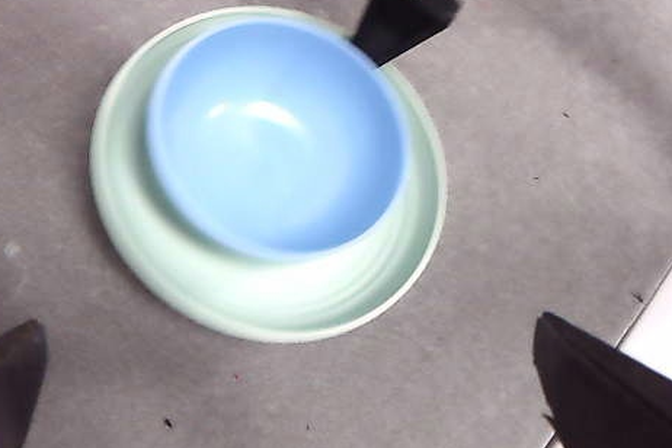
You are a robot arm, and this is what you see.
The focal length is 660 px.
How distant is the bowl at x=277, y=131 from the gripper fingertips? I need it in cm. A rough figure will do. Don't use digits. Thirty centimetres.
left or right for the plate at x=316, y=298 Right.
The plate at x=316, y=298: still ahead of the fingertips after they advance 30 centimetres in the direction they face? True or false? False.
